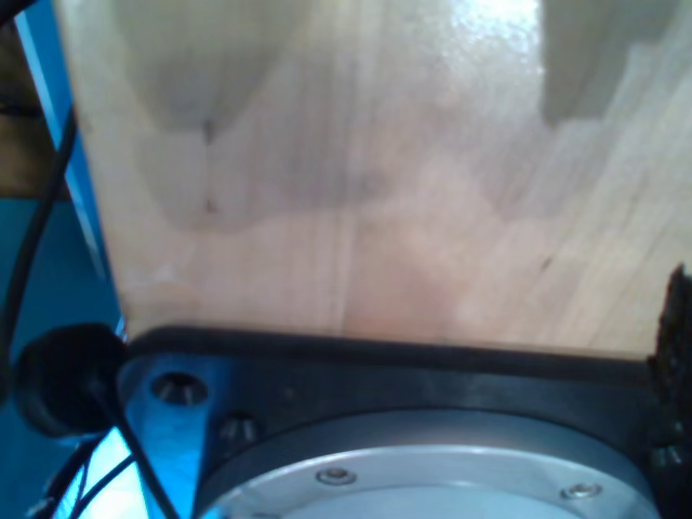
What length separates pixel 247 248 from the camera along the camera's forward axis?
0.111m

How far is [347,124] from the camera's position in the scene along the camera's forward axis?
9.5 cm

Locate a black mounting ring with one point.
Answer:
[411,378]

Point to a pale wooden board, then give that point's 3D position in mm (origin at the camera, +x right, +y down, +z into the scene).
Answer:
(357, 174), at (2, -14, 101)

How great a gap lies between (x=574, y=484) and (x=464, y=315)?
0.053 meters

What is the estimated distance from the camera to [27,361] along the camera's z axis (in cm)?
13.3

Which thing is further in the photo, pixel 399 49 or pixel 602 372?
pixel 602 372

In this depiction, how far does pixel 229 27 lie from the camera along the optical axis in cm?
8.5

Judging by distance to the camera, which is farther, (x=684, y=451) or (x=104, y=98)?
(x=684, y=451)

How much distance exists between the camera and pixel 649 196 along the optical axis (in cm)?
10.3

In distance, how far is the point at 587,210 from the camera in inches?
4.14

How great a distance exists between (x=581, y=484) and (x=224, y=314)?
86mm

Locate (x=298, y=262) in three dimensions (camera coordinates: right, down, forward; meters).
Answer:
(-0.008, 0.000, 0.113)

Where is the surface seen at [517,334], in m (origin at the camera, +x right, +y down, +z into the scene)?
(0.033, 0.014, 0.126)

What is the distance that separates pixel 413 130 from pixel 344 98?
11 millimetres

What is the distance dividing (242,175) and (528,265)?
0.051m

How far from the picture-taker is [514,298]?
119mm

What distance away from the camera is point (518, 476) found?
0.461 feet

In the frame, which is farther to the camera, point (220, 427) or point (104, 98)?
point (220, 427)
